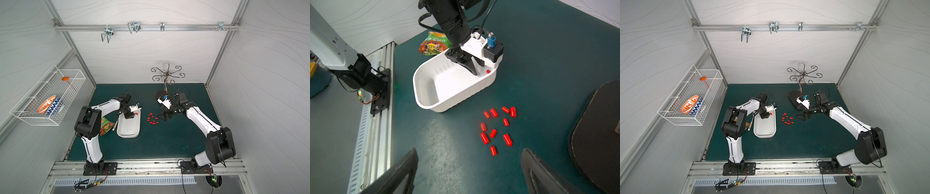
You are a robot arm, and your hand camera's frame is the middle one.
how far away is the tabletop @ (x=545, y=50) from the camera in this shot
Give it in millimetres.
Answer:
Around 350 millimetres.
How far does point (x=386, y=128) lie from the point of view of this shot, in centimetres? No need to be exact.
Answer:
36 centimetres, roughly.
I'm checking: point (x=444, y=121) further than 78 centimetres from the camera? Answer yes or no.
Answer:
No
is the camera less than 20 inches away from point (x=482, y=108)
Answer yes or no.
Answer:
Yes
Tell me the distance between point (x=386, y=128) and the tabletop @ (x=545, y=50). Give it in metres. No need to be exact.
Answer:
roughly 0.57 metres
